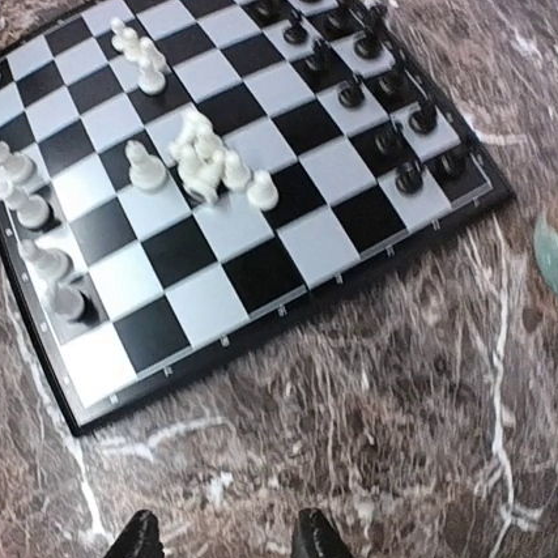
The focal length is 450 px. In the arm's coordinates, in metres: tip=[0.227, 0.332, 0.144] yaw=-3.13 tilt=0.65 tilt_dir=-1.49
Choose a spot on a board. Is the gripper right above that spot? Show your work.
Board: pixel (190, 282)
Where the gripper would land: (243, 454)
Gap right in the picture ≈ -0.025 m
Gap up in the picture ≈ 0.087 m
Picture right, in the arm's axes = (cos(yaw), sin(yaw)) = (cos(-3.13), sin(-3.13)) = (-1.000, -0.012)
Picture up, in the arm's axes = (-sin(yaw), cos(yaw)) = (0.012, -1.000)
Move = gap right × picture right + gap up × picture up = -0.025 × (-1.000, -0.012) + 0.087 × (0.012, -1.000) = (0.026, -0.087) m
New position = tip + move = (0.227, 0.332) + (0.026, -0.087) = (0.253, 0.245) m
Distance to move = √(0.026² + (-0.087)²) = 0.091 m
Lined up (within 0.02 m)? 0.091 ≥ 0.02, so no
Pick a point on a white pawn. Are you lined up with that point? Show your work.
White pawn: pixel (149, 174)
Where the gripper would land: (243, 454)
Gap right in the picture ≈ -0.047 m
Gap up in the picture ≈ 0.146 m
Picture right, in the arm's axes = (cos(yaw), sin(yaw)) = (cos(-3.13), sin(-3.13)) = (-1.000, -0.012)
Picture up, in the arm's axes = (-sin(yaw), cos(yaw)) = (0.012, -1.000)
Move = gap right × picture right + gap up × picture up = -0.047 × (-1.000, -0.012) + 0.146 × (0.012, -1.000) = (0.049, -0.145) m
New position = tip + move = (0.227, 0.332) + (0.049, -0.145) = (0.276, 0.187) m
Distance to move = √(0.049² + (-0.145)²) = 0.153 m
Lined up (within 0.02 m)? 0.153 ≥ 0.02, so no
